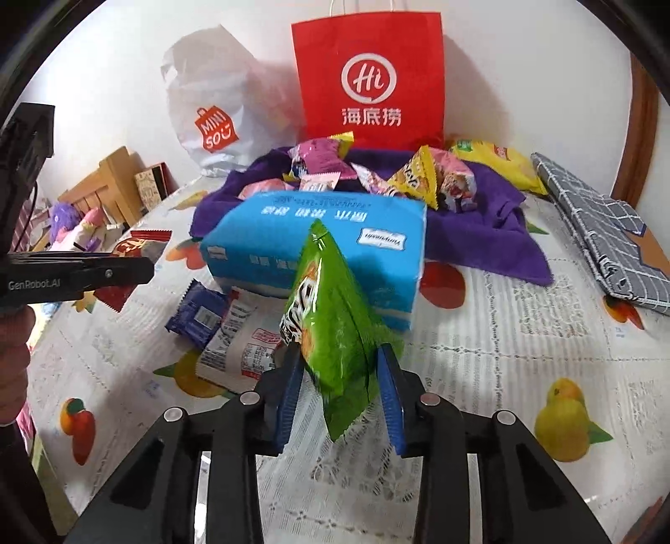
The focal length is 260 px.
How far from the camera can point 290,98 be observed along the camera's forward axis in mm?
397

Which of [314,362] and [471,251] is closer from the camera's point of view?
[314,362]

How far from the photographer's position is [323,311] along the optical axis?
10.3cm

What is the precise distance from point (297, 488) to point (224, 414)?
7.3cm

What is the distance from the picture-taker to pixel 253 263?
161 mm

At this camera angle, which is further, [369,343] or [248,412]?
[369,343]

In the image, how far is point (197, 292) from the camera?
18.0 centimetres

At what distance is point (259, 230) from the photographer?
0.17 m

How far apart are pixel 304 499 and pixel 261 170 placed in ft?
1.25

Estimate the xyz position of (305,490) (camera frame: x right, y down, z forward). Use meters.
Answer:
(-0.017, 0.102, 0.098)

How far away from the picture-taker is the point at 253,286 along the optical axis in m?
0.18

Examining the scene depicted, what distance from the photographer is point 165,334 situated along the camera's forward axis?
0.18 metres

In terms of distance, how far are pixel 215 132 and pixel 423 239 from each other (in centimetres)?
44.8

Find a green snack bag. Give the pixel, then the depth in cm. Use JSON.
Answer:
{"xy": [335, 335], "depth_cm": 10.2}

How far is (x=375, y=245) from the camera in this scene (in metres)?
0.14

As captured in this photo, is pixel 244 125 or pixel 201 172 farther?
pixel 201 172

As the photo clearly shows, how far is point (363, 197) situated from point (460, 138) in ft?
1.22

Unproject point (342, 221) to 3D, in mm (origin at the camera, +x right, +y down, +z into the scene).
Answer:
(1, -40, 161)
